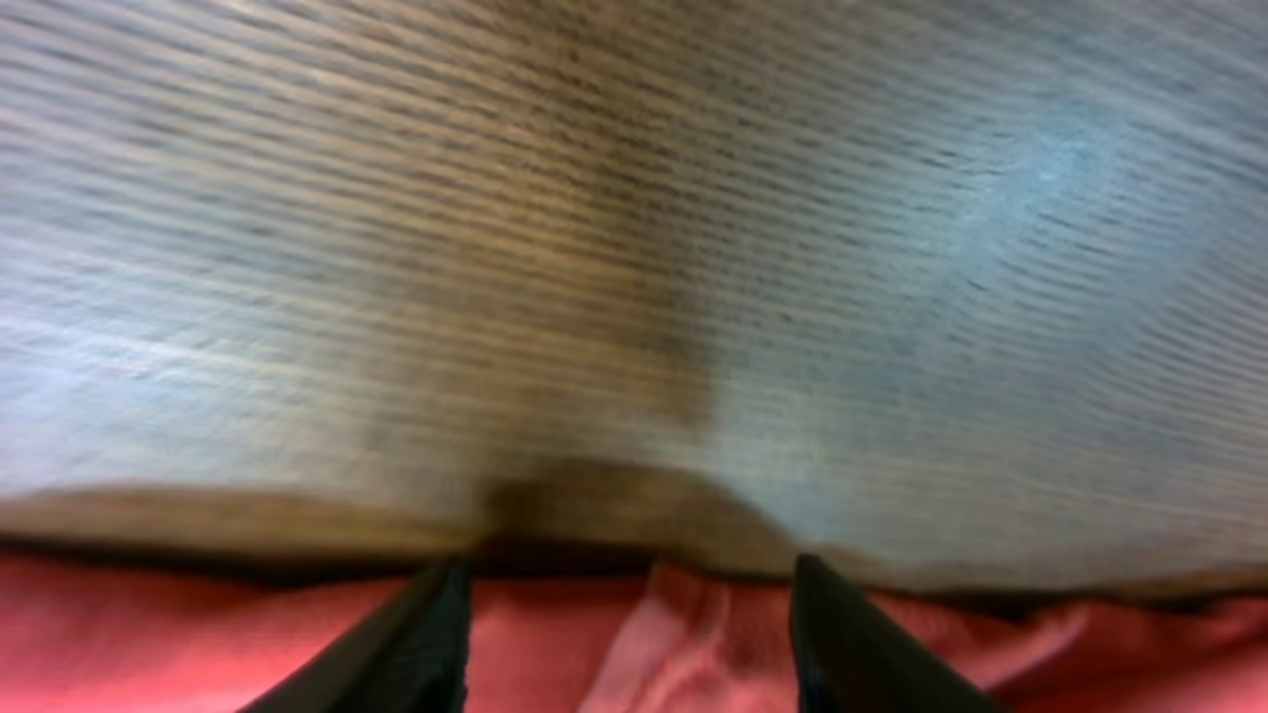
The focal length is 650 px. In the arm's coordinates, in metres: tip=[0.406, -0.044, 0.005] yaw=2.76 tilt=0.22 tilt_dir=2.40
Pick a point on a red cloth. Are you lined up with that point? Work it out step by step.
Red cloth: pixel (133, 642)
Spot straight below the gripper: (609, 508)
Offset right in the picture ≈ -0.065 m
Offset up in the picture ≈ 0.004 m
Picture right, in the arm's axes = (cos(yaw), sin(yaw)) = (cos(2.76), sin(2.76)) = (-0.928, 0.372)
Picture up, in the arm's axes = (-sin(yaw), cos(yaw)) = (-0.372, -0.928)
Move = offset right × picture right + offset up × picture up = -0.065 × (-0.928, 0.372) + 0.004 × (-0.372, -0.928) = (0.059, -0.028) m
Goal = tip + move = (0.406, -0.044) + (0.059, -0.028) = (0.465, -0.072) m
Distance to move = √(0.059² + (-0.028)²) = 0.065 m
Lined up (within 0.02 m)? 0.065 ≥ 0.02, so no
